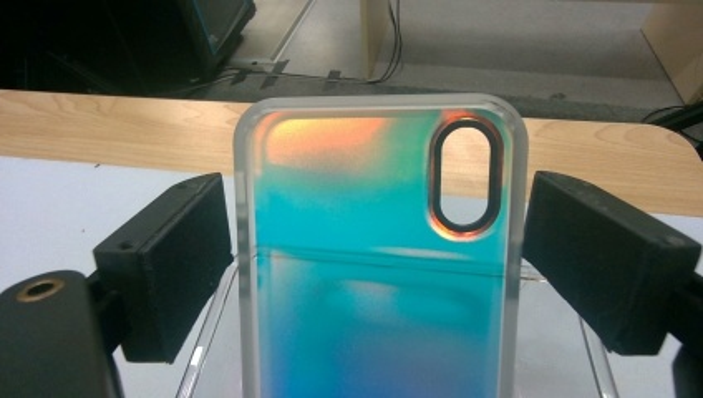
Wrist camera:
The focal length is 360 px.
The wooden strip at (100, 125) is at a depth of 311 millimetres.
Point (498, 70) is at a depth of 1570 millimetres.
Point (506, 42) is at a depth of 1704 millimetres.
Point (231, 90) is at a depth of 1499 millimetres.
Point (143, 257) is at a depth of 64 millimetres.
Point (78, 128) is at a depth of 311 millimetres.
